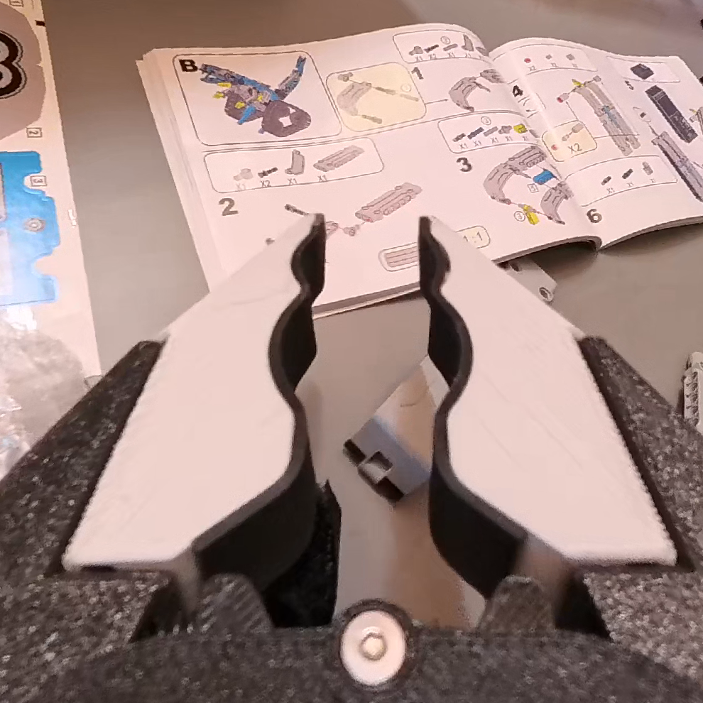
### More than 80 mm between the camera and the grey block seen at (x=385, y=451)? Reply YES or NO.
YES

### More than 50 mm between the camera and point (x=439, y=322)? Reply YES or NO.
YES

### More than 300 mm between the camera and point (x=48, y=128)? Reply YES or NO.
NO

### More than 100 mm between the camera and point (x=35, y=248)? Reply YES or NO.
YES

